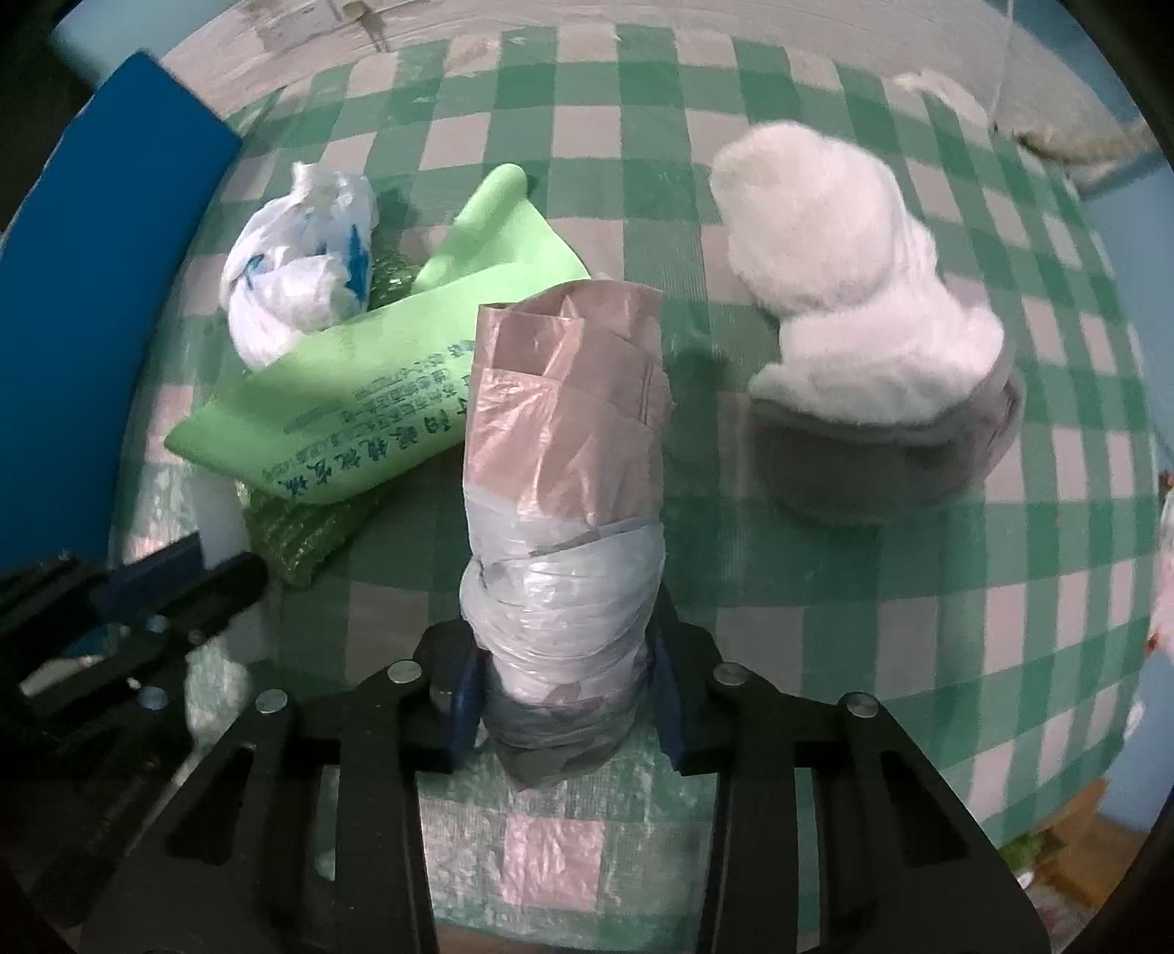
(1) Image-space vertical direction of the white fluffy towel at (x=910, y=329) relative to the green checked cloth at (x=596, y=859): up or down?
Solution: up
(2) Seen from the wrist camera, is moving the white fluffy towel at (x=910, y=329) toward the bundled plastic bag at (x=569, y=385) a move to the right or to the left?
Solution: left
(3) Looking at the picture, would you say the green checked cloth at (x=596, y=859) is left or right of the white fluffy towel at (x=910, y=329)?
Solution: left
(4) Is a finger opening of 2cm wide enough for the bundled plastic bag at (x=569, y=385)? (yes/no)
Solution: no
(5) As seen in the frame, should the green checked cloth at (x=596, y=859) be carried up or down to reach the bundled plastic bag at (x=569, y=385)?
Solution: up
